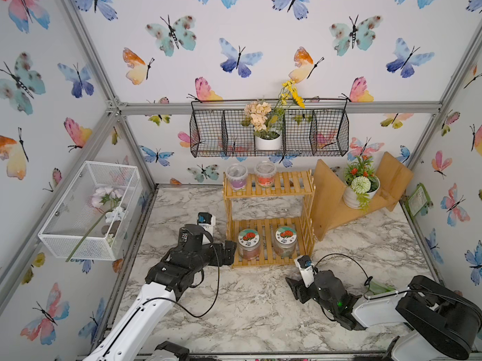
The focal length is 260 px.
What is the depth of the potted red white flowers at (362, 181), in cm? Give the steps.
True span ≈ 20.1 cm
Edge pixels: (360, 208), (364, 154)
Apparent span = √((364 - 360)² + (208 - 154)²) = 54 px
Distance = focal length × true span / apparent span = 260 × 20.1 / 54 = 96.8 cm
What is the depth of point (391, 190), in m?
1.083
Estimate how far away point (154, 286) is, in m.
0.528
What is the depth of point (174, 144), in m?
1.105
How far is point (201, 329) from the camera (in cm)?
83.2
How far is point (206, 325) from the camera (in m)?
0.841
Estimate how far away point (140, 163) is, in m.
1.139
